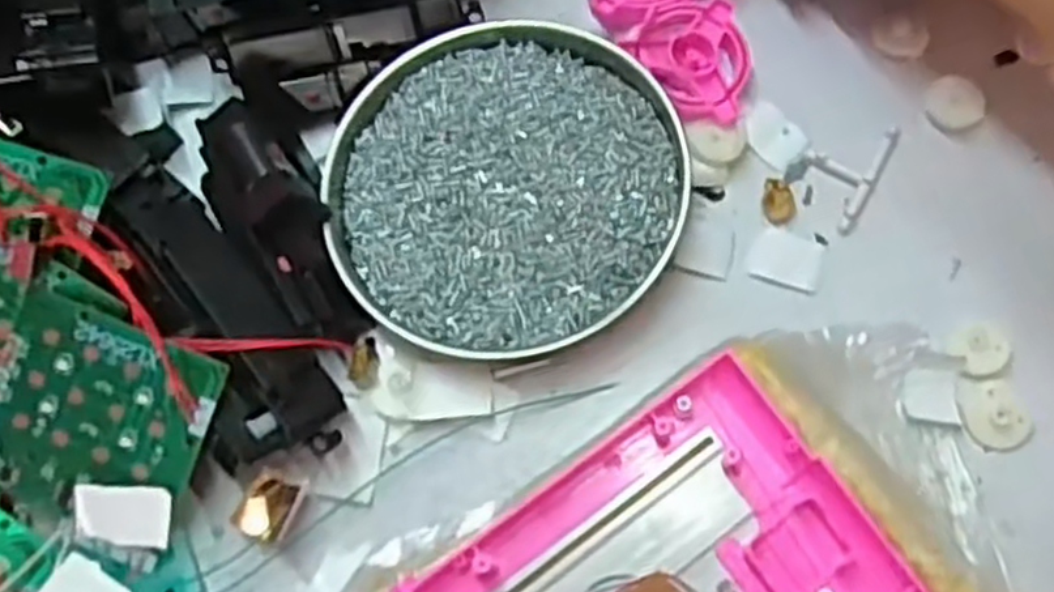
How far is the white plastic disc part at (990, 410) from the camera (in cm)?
34.4
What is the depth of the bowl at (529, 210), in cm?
37.3
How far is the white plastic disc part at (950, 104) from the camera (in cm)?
39.6
